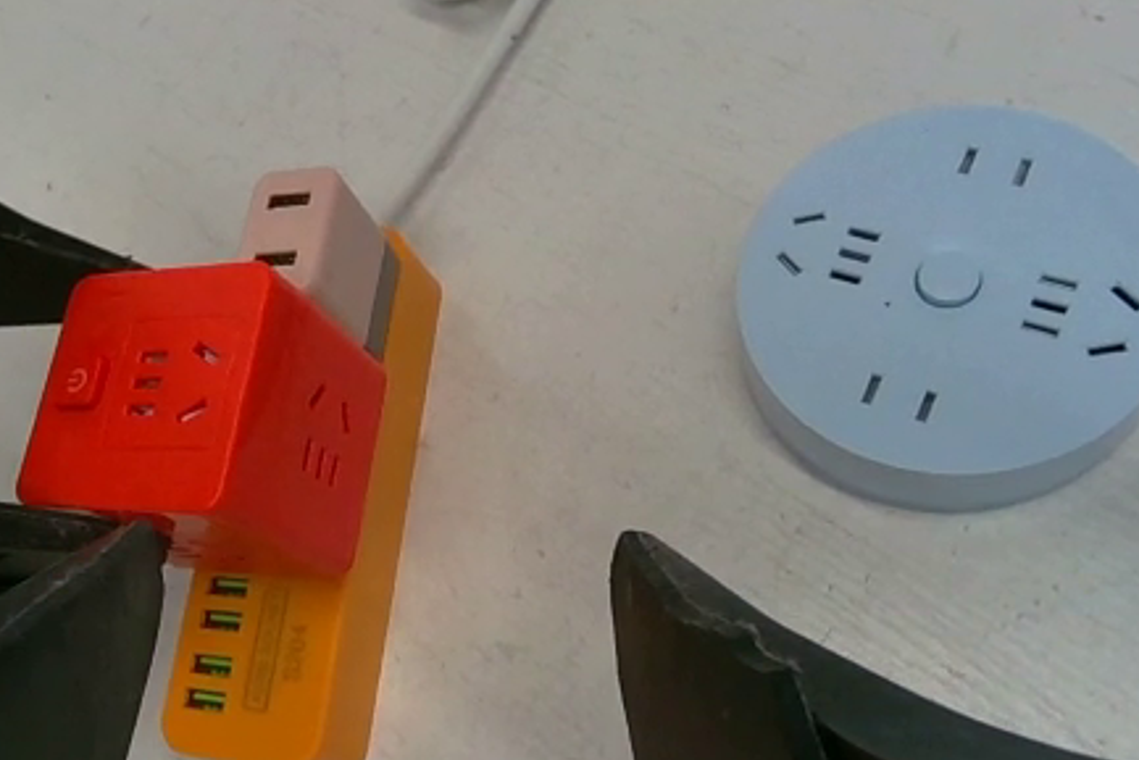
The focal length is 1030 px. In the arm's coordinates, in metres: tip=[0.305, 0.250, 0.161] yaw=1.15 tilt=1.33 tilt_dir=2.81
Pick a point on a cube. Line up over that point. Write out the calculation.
Cube: at (206, 416)
Spot straight below the gripper: (587, 713)
Offset right in the image ≈ -0.057 m
Offset up in the image ≈ 0.048 m
Image right, in the arm's axes = (cos(yaw), sin(yaw)) = (cos(1.15), sin(1.15)) = (0.408, 0.913)
Image up, in the arm's axes = (-sin(yaw), cos(yaw)) = (-0.913, 0.408)
Move = offset right * image right + offset up * image up = -0.057 * (0.408, 0.913) + 0.048 * (-0.913, 0.408) = (-0.067, -0.032) m
Goal = tip + move = (0.305, 0.250) + (-0.067, -0.032) = (0.238, 0.218) m
Distance to move = sqrt((-0.067)^2 + (-0.032)^2) = 0.074 m
Lined up before the move (within 0.02 m)? 0.074 >= 0.02, so no
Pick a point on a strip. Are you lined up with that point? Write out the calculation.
Strip: at (309, 637)
Spot straight below the gripper: (587, 713)
Offset right in the image ≈ -0.067 m
Offset up in the image ≈ 0.017 m
Image right, in the arm's axes = (cos(yaw), sin(yaw)) = (cos(1.15), sin(1.15)) = (0.408, 0.913)
Image up, in the arm's axes = (-sin(yaw), cos(yaw)) = (-0.913, 0.408)
Move = offset right * image right + offset up * image up = -0.067 * (0.408, 0.913) + 0.017 * (-0.913, 0.408) = (-0.043, -0.054) m
Goal = tip + move = (0.305, 0.250) + (-0.043, -0.054) = (0.262, 0.196) m
Distance to move = sqrt((-0.043)^2 + (-0.054)^2) = 0.069 m
Lined up (within 0.02 m)? 0.069 >= 0.02, so no
